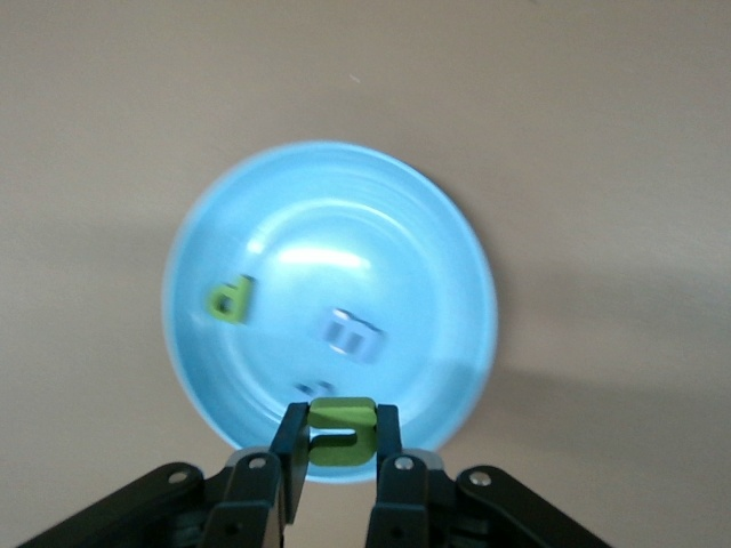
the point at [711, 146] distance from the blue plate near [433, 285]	0.166m
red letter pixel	no red letter in view
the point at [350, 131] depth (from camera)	0.276m
